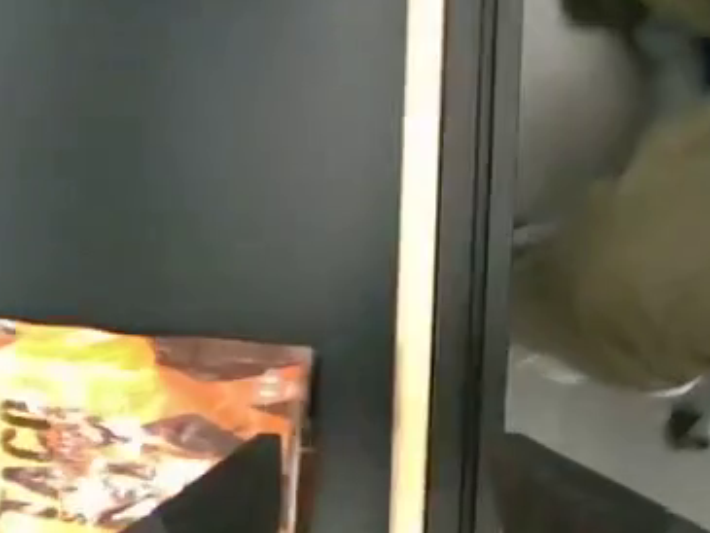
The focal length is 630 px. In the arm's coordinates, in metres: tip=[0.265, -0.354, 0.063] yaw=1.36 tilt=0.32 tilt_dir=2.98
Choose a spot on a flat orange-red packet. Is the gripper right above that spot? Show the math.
Flat orange-red packet: pixel (96, 460)
Spot straight below the gripper: (374, 412)
Offset right in the picture ≈ -0.072 m
Offset up in the picture ≈ -0.011 m
Picture right, in the arm's axes = (cos(yaw), sin(yaw)) = (cos(1.36), sin(1.36)) = (0.209, 0.978)
Picture up, in the arm's axes = (-sin(yaw), cos(yaw)) = (-0.978, 0.209)
Move = offset right × picture right + offset up × picture up = -0.072 × (0.209, 0.978) + (-0.011) × (-0.978, 0.209) = (-0.004, -0.073) m
Target = tip + move = (0.265, -0.354) + (-0.004, -0.073) = (0.261, -0.427) m
Distance to move = √((-0.004)² + (-0.073)²) = 0.073 m
Lined up (within 0.02 m)? 0.073 ≥ 0.02, so no
